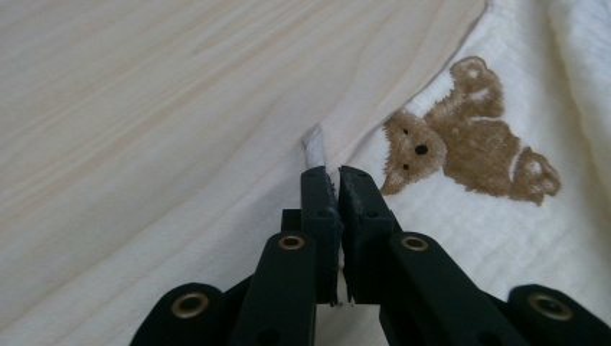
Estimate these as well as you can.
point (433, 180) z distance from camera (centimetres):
12
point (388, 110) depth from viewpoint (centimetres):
14
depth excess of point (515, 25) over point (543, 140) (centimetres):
3
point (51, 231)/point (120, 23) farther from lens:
point (120, 23)
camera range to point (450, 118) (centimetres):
13
